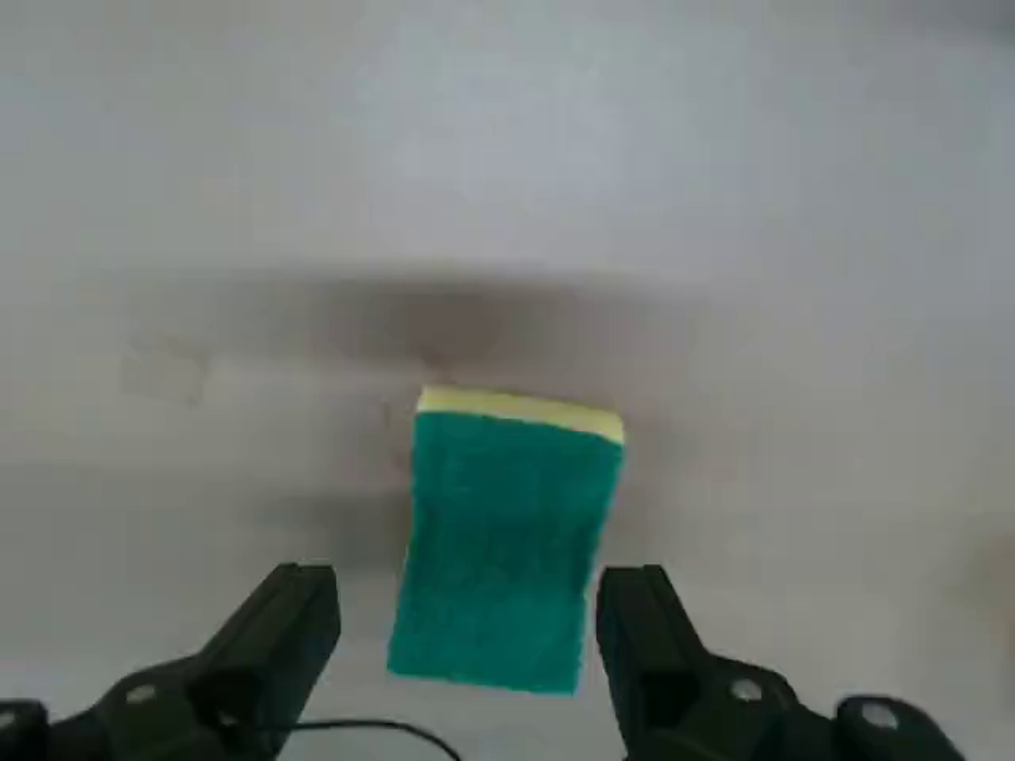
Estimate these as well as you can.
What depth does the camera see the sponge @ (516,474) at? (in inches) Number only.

7.5

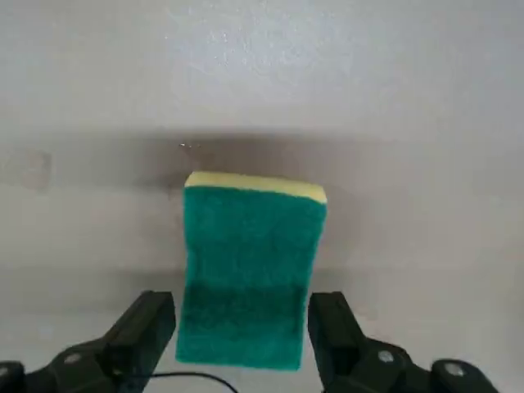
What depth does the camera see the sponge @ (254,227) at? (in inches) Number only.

5.7

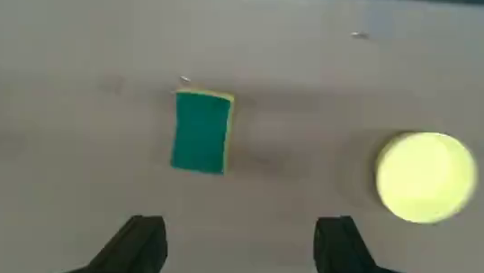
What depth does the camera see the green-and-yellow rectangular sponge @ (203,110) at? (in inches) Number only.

16.7

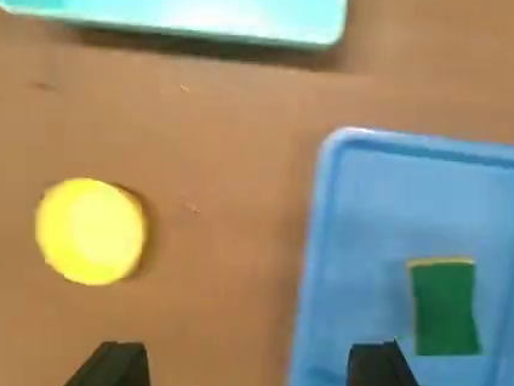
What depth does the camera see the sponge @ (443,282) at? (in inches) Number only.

19.8

